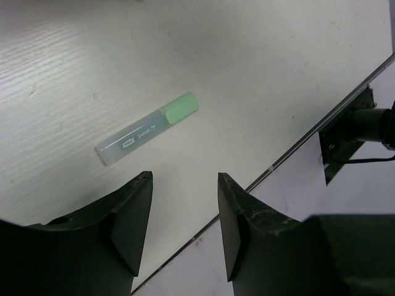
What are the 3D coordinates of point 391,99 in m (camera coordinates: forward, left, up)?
(0.582, -0.483, 0.125)

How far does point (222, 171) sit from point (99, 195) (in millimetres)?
156

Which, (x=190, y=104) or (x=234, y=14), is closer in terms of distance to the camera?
(x=190, y=104)

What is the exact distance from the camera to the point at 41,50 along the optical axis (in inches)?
7.66

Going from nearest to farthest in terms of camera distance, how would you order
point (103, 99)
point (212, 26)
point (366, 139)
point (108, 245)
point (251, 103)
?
point (108, 245) < point (103, 99) < point (212, 26) < point (251, 103) < point (366, 139)

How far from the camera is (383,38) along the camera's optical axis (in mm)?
522

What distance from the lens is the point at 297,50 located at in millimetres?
371

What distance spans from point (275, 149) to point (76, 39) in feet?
0.973

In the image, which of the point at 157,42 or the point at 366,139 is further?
the point at 366,139

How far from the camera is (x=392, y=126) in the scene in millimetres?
391

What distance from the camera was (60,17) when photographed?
19.8 cm

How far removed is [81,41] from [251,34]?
0.689 feet

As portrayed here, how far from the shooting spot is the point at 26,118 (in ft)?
0.641

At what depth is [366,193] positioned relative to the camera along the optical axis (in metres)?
0.582

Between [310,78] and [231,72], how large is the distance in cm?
17.4

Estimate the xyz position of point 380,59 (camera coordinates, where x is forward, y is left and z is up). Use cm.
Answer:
(53.0, -41.6, 20.0)

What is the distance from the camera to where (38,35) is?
0.631ft

